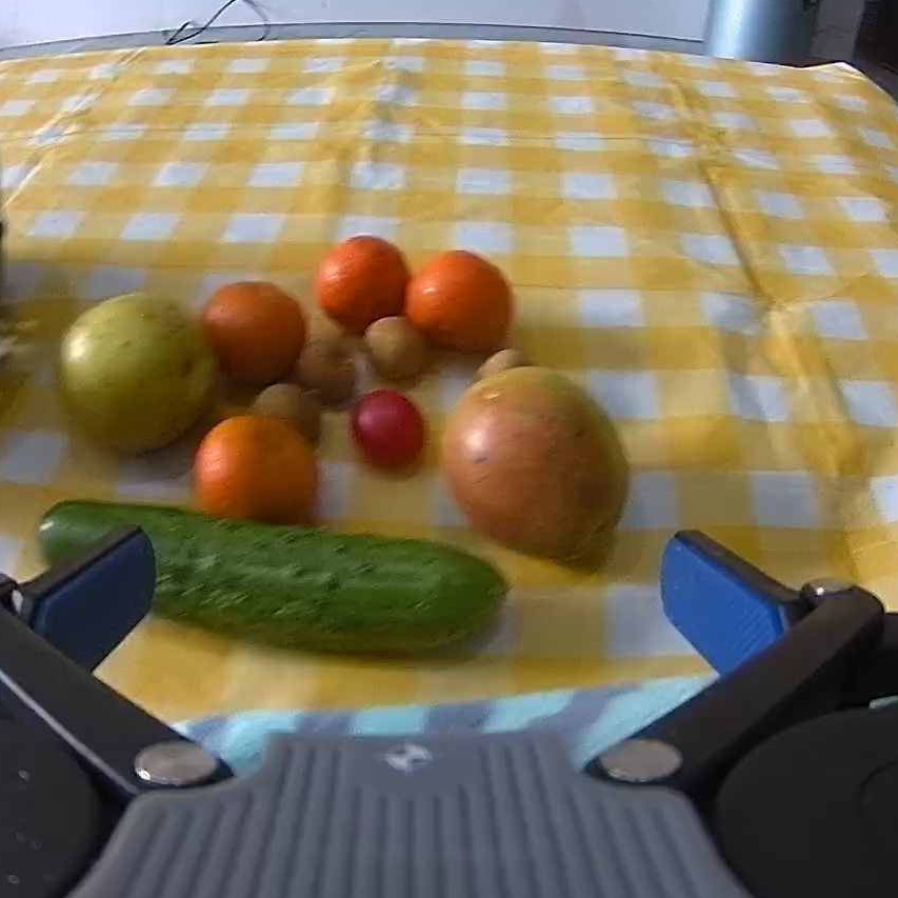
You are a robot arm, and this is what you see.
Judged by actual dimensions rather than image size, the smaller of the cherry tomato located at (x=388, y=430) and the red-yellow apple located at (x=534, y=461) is the cherry tomato.
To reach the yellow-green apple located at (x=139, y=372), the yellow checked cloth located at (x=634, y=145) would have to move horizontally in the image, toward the left.
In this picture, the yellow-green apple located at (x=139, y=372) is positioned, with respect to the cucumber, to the left.
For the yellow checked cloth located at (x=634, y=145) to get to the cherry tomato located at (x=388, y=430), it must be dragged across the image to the left.
